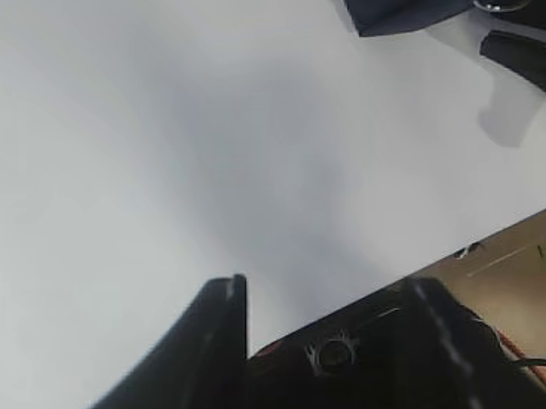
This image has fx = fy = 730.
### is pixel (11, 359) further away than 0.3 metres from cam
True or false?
True

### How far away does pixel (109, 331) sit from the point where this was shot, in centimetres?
39.7 centimetres

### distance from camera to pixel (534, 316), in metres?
1.289 metres

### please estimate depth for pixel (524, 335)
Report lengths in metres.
1.285 metres

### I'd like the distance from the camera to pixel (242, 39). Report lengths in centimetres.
41.8 centimetres

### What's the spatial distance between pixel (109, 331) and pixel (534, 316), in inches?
41.5 inches

